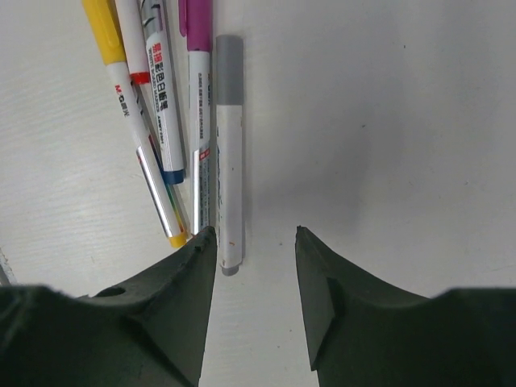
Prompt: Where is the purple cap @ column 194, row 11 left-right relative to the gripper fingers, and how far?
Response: Left: 1.1 inches.

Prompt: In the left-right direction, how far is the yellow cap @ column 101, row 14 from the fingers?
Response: Left: 2.8 inches.

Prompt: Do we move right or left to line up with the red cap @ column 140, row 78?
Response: Left.

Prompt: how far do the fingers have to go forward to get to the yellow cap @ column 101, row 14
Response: 2.9 inches.

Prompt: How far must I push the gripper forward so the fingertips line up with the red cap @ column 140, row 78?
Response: 2.3 inches.

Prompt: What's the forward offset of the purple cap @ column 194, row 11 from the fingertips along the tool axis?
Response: 2.7 inches.

